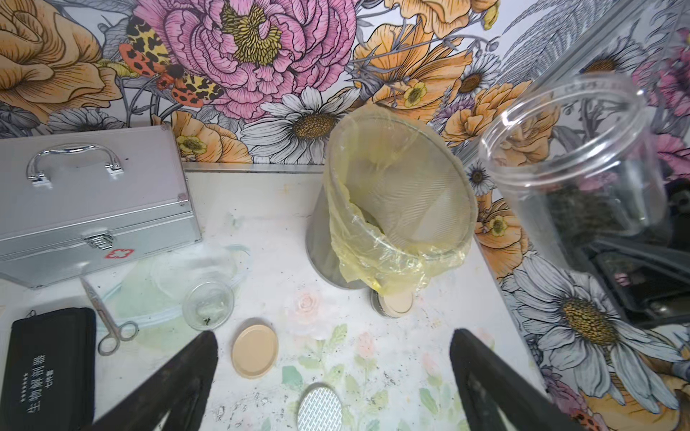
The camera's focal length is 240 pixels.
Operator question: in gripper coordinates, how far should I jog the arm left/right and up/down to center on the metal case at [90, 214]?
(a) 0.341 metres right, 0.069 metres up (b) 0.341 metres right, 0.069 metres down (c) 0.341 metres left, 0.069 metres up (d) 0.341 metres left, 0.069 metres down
d
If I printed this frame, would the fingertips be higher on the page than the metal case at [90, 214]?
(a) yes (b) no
b
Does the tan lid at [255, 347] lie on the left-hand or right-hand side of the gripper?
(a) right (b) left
b
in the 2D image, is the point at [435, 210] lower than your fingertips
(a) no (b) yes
a
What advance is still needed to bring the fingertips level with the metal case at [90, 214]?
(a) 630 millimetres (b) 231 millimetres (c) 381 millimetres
b
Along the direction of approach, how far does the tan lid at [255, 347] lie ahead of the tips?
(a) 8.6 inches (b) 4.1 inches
a
